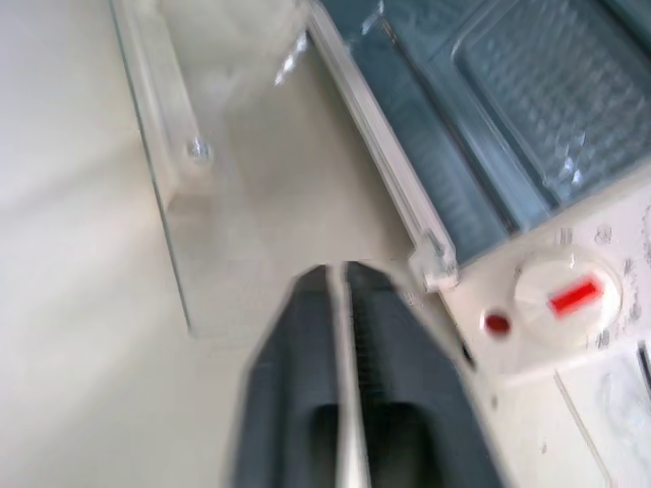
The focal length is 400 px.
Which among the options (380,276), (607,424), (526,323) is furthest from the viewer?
(607,424)

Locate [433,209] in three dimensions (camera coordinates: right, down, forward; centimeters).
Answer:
(6.8, -2.0, 23.8)

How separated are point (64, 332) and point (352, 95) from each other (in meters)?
0.199

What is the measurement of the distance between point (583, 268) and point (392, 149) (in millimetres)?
118

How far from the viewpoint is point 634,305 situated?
17.6 cm

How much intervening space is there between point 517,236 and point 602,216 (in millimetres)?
38

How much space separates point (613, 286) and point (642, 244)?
0.022 metres

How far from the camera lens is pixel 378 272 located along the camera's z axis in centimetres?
8.4

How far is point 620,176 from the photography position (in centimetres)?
17.8

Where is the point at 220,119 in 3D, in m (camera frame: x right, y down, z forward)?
(-0.064, -0.080, 0.258)

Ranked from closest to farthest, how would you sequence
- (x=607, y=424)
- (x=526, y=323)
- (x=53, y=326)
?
(x=53, y=326)
(x=526, y=323)
(x=607, y=424)

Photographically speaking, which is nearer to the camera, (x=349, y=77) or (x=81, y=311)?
(x=81, y=311)

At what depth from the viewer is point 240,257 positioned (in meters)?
0.209

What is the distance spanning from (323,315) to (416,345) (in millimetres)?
17

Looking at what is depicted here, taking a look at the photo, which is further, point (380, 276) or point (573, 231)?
point (573, 231)

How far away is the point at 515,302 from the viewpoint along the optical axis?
0.694ft

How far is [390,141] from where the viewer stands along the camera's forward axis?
0.790 ft

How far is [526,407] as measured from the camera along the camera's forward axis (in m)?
0.266

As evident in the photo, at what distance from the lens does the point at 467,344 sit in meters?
0.237

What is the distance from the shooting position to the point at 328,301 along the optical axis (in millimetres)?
76

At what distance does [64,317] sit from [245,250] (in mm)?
89

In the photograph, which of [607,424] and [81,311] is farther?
[607,424]

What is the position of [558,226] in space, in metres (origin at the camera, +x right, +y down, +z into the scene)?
(0.115, -0.008, 0.192)
